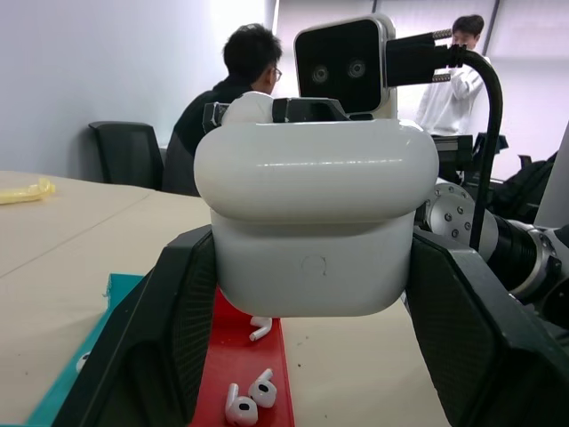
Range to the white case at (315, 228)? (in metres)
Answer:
Maybe 0.082 m.
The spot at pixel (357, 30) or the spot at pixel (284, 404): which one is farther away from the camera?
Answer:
Farther: the spot at pixel (284, 404)
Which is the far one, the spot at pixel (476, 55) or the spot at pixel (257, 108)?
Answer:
The spot at pixel (476, 55).
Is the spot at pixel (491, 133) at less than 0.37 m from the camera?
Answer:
Yes
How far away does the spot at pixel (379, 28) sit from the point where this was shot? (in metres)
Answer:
Maybe 0.158 m.
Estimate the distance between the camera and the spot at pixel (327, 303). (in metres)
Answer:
Depth: 0.088 m.
